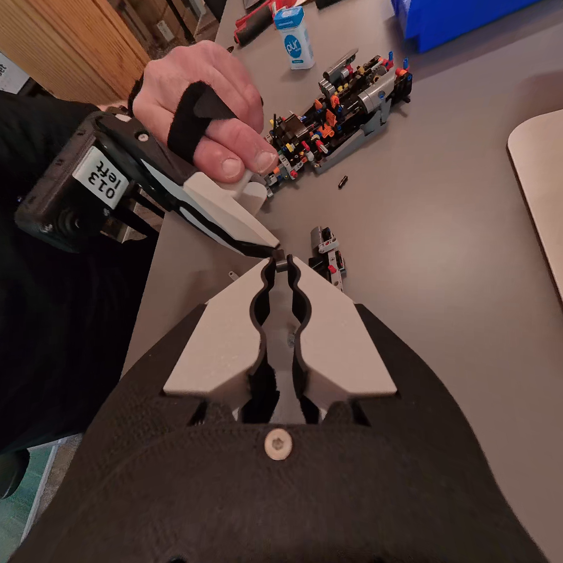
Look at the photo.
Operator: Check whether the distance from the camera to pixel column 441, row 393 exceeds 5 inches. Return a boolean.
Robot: false
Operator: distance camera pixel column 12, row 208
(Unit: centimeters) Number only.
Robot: 30.1
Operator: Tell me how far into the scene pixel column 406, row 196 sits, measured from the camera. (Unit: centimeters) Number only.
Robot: 26.1
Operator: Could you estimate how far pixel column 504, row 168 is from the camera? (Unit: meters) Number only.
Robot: 0.229
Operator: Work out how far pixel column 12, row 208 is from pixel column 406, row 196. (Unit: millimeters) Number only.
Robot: 482
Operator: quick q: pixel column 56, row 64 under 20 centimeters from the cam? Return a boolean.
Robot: false
